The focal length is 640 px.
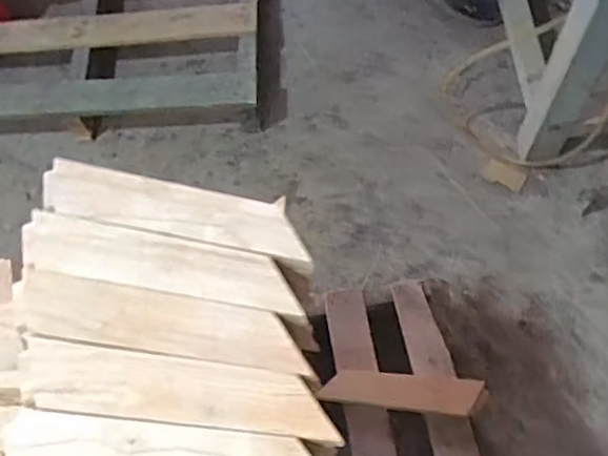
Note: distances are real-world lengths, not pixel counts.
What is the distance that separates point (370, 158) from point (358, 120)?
106 mm

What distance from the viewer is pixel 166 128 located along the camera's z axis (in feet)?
4.881

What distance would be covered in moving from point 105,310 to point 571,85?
3.230ft

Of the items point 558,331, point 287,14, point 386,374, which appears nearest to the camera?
point 386,374

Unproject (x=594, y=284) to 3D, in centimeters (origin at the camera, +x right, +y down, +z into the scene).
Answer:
(59.6, 11.5, 130.6)

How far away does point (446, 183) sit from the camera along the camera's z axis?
144.3 cm

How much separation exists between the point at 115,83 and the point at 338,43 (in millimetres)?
574

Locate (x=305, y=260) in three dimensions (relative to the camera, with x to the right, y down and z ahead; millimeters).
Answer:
(2, 31, 616)

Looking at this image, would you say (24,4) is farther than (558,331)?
Yes

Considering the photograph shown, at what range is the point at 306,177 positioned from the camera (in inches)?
57.25

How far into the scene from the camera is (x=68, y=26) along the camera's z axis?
1.477 m

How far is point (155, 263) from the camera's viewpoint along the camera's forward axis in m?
0.619

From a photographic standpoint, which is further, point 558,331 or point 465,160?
point 465,160

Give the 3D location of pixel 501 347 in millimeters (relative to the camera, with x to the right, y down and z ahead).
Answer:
(396, 240, 1281)

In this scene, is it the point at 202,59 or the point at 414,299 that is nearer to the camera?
the point at 414,299

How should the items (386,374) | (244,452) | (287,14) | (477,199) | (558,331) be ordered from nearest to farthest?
(244,452) → (386,374) → (558,331) → (477,199) → (287,14)

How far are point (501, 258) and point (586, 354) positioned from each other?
9.85 inches

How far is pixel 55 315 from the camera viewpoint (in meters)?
0.600

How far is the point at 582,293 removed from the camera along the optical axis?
1.301 m

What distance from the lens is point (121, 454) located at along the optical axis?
0.541m

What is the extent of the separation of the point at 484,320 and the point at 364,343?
0.929 ft

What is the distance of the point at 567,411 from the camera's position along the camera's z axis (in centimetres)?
122.5

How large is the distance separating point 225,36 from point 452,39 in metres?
0.568
